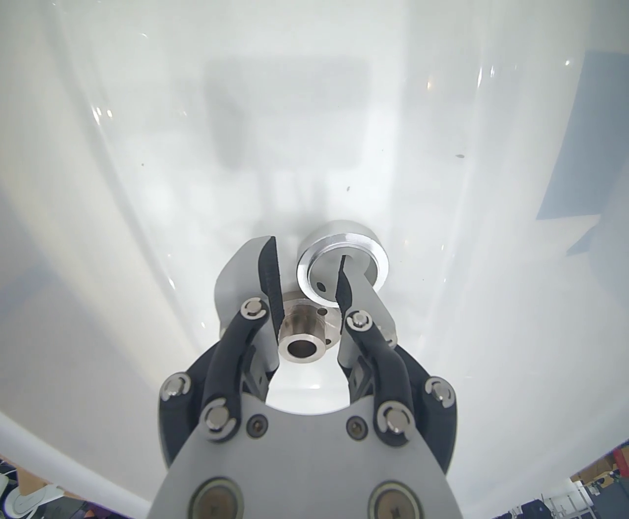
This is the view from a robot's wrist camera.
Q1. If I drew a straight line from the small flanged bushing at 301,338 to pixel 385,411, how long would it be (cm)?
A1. approx. 8.4 cm

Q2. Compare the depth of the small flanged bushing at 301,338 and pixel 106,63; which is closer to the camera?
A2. pixel 106,63

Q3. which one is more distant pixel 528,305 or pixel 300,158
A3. pixel 528,305

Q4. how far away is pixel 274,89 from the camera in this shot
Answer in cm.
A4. approx. 9.4 cm

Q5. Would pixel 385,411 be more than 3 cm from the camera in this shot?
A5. yes

